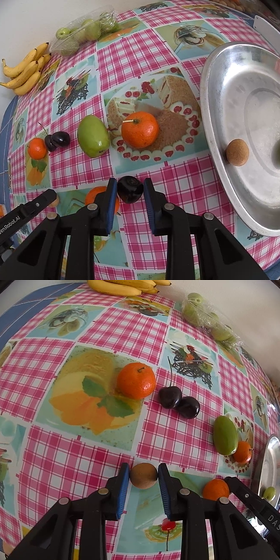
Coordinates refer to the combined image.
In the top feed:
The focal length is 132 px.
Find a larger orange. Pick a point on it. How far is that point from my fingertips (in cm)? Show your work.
Where the fingertips would meet: at (129, 184), depth ≈ 12.9 cm
Larger orange: at (140, 129), depth ≈ 11.7 cm
Forward = object depth - fingertip depth = 11.7 - 12.9 = -1.2 cm
Right of the fingertips ≈ 0.9 cm
Down from the fingertips ≈ -5.3 cm
Distance = √(forward² + right² + down²) = √((-1.2)² + 0.9² + (-5.3)²) = 5.5 cm
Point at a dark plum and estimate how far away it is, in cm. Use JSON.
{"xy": [130, 189], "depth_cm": 11.8}
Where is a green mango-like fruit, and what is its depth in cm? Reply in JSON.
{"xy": [93, 137], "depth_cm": 13.4}
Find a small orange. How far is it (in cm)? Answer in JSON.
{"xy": [37, 148], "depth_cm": 18.8}
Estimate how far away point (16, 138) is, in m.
0.301
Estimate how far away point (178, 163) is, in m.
0.125
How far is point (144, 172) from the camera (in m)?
0.137
